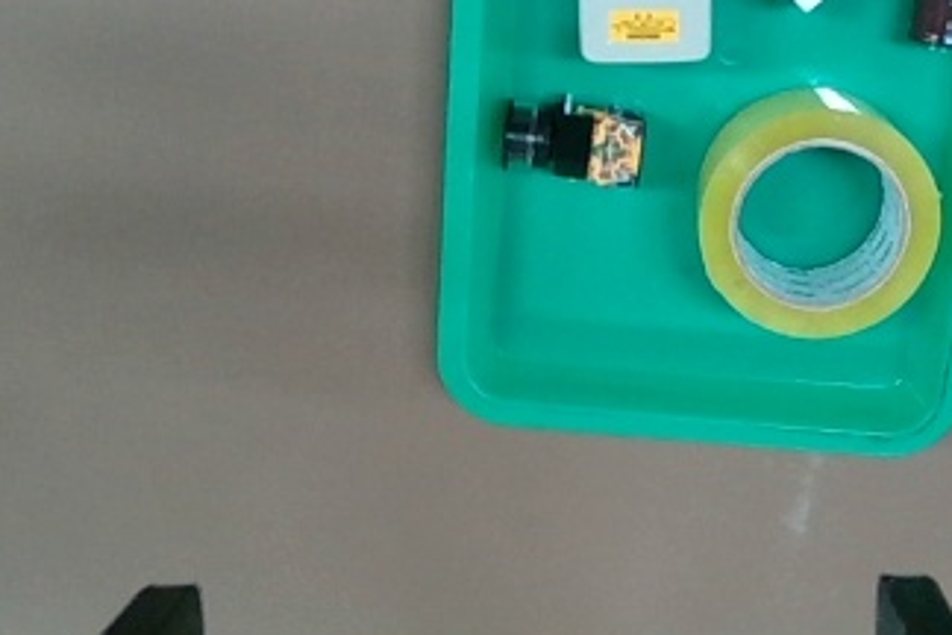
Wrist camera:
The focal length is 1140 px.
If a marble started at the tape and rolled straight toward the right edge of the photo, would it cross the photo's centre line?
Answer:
no
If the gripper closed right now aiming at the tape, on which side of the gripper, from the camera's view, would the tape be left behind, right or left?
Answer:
right
